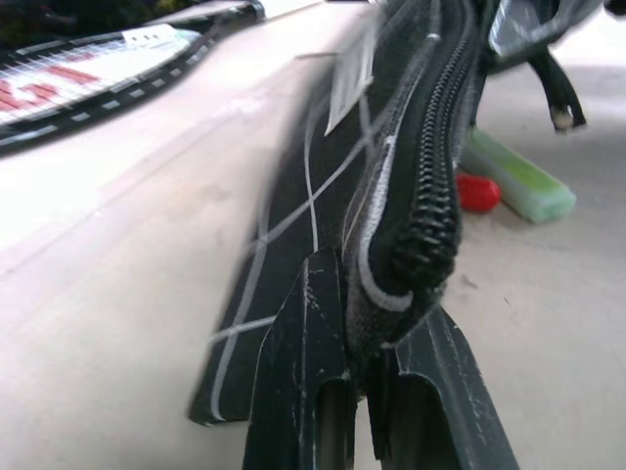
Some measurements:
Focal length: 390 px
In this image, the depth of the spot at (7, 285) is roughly 18.8 cm.
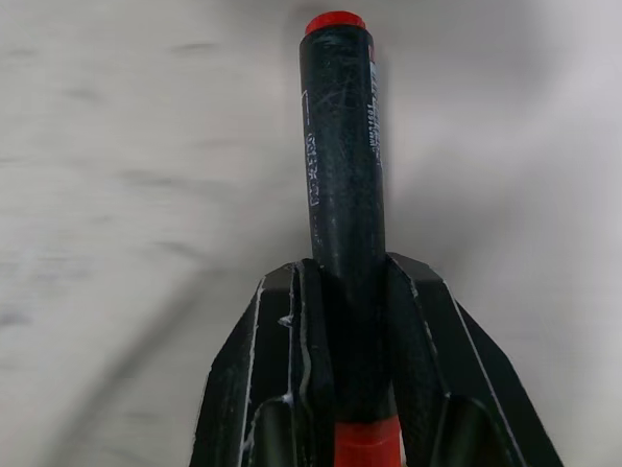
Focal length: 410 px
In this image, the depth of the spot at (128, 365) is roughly 9.9 cm.
